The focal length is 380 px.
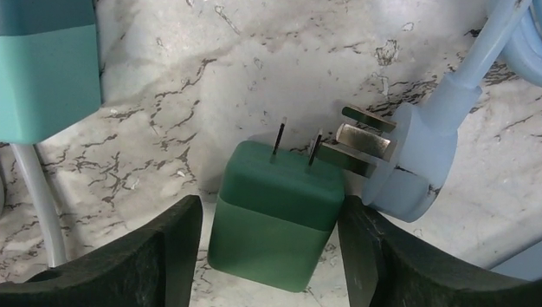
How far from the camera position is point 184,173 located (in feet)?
0.508

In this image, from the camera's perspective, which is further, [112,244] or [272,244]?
[272,244]

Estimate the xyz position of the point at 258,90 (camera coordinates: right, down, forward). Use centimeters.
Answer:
(-0.4, -2.3, 13.7)

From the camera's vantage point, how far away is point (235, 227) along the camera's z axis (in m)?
0.130

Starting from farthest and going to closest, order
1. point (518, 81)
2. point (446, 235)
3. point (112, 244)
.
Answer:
point (446, 235) → point (518, 81) → point (112, 244)

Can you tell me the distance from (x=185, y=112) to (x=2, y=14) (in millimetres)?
62

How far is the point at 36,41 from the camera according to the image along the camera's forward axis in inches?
4.19

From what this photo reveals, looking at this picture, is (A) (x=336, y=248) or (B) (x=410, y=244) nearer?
(B) (x=410, y=244)

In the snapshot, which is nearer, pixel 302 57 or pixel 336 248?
pixel 302 57

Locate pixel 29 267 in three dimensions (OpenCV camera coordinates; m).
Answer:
(-0.117, 0.056, 0.186)

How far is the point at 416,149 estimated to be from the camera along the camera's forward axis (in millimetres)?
106

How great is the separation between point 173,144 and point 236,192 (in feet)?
0.130

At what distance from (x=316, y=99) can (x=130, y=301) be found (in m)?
0.088

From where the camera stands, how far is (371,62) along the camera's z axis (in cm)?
12.8

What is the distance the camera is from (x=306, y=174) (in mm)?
130

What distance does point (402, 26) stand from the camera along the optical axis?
123 millimetres

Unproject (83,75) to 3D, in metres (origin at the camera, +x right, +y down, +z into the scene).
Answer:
(-0.064, -0.027, 0.130)

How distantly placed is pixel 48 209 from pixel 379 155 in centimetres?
13.8

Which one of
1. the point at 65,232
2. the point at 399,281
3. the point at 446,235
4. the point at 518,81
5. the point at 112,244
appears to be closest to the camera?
the point at 399,281

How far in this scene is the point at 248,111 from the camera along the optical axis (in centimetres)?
14.1

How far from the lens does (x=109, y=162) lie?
0.158 m

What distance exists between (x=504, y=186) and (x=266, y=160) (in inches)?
3.60

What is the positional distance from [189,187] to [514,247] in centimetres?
13.6
